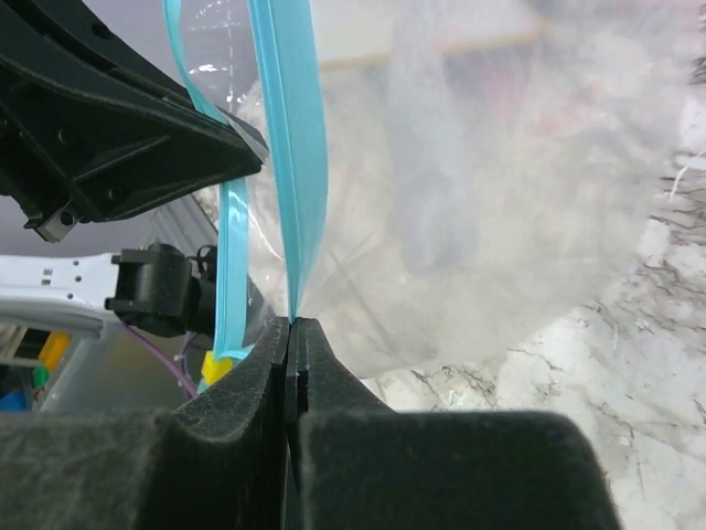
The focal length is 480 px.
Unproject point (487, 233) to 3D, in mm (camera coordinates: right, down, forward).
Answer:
(108, -26, 399)

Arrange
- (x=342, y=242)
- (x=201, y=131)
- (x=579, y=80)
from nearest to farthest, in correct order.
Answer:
(x=201, y=131), (x=579, y=80), (x=342, y=242)

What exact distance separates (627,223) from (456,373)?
0.161 meters

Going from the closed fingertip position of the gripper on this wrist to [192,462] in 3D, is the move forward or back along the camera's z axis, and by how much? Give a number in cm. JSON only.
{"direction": "back", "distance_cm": 11.1}

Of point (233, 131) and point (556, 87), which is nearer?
point (233, 131)

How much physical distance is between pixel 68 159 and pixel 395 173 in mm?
332

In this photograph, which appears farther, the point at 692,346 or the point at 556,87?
the point at 556,87

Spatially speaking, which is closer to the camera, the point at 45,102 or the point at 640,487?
the point at 45,102

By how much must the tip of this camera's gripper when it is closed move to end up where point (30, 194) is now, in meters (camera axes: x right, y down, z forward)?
(-0.117, -0.049, 0.042)

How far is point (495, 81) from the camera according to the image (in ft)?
1.418

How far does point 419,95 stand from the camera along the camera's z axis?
0.481 m

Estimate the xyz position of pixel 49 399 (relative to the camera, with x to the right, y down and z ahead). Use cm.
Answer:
(-57.4, 25.3, 85.2)

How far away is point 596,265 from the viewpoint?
342 millimetres

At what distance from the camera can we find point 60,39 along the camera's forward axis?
0.565 feet

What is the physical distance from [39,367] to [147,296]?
2.293 m

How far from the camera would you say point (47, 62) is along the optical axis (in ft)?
0.533

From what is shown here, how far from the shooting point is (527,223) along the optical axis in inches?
14.96

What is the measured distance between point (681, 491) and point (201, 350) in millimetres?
487

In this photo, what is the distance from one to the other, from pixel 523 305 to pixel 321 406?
316mm

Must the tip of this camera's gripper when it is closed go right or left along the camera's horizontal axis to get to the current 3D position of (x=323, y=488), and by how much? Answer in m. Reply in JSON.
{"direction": "right", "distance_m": 0.016}

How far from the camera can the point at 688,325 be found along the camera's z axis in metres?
0.302

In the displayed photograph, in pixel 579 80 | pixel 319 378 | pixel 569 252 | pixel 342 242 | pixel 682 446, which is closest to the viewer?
pixel 319 378

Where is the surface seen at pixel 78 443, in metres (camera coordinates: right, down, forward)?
(-0.019, 0.012, 0.031)

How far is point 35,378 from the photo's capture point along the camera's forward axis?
7.412ft

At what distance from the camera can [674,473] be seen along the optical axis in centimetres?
28.7

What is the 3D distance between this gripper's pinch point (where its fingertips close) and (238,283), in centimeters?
6.2

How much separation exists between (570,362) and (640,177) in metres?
0.135
